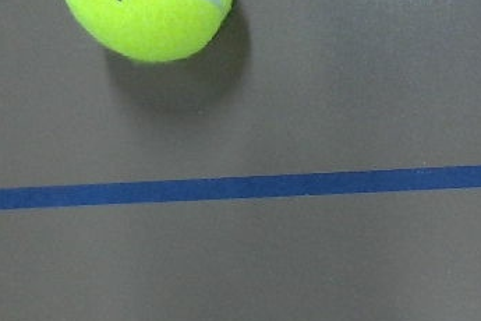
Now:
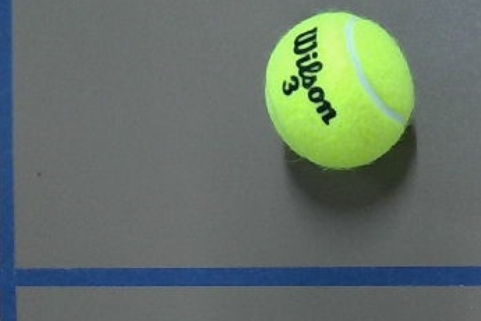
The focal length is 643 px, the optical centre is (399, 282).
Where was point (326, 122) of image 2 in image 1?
out of view
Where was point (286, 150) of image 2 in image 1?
[106, 51]
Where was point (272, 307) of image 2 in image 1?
[101, 229]
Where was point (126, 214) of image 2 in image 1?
out of view
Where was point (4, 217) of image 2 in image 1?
out of view
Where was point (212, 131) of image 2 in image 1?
[23, 33]
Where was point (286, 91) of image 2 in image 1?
out of view
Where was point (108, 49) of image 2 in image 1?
out of view
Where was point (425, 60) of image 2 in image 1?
out of view
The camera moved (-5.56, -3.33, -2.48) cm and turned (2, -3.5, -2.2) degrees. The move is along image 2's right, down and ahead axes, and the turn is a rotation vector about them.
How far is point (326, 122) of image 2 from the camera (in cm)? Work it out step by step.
Match in image 1: out of view, so can't triangulate
Depth ≈ 27.5 cm
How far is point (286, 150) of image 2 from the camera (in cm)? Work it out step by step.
Match in image 1: (106, 51)
Lens distortion: small
With the camera's turn undone = (106, 51) rotated by (-2, 3.5, 2.2) degrees = (164, 72)
Disparity in x = 164 − 286 = -122 px
Pixels from centre = 164 − 399 = -235 px
Depth = (focal length × move right − pixels from centre × move ahead) ÷ disparity = (643 × (-5.56) − (-235) × (-2.48)) ÷ (-122) = (-3575.08 − 582.8) ÷ (-122) = -4157.88 ÷ (-122) = 34.1 cm
